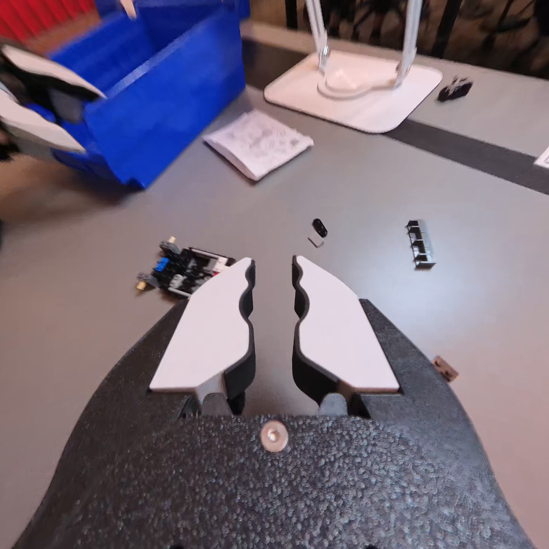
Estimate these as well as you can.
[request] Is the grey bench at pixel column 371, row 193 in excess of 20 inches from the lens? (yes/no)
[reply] No
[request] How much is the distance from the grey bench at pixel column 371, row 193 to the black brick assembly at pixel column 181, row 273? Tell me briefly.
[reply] It comes to 8.7 inches.
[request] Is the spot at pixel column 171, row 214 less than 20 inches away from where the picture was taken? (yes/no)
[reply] Yes
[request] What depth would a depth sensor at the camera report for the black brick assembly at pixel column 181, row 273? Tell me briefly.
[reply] The black brick assembly at pixel column 181, row 273 sits about 9.4 inches away.
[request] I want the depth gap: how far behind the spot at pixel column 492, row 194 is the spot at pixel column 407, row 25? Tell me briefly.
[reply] The gap is 1.4 inches.
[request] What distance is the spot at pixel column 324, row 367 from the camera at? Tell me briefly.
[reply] About 2.7 inches from the camera.
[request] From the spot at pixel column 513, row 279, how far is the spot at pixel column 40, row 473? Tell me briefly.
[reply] About 15.7 inches, straight-line.
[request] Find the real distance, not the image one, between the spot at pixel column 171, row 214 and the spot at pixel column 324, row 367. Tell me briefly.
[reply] approx 10.9 inches
